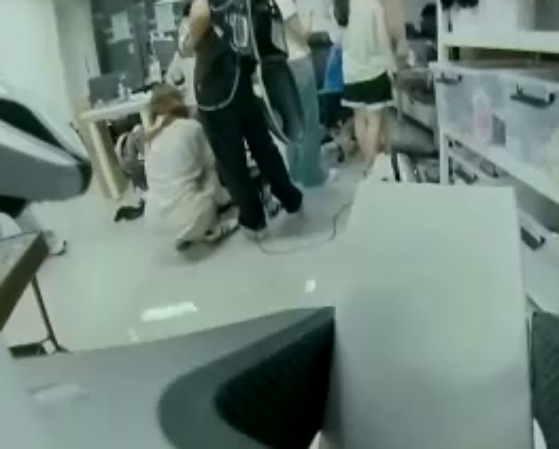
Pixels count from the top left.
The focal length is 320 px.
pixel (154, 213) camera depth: 1.8 meters.
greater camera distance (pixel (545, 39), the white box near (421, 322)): Pixel (545, 39).
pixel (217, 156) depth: 1.8 meters.
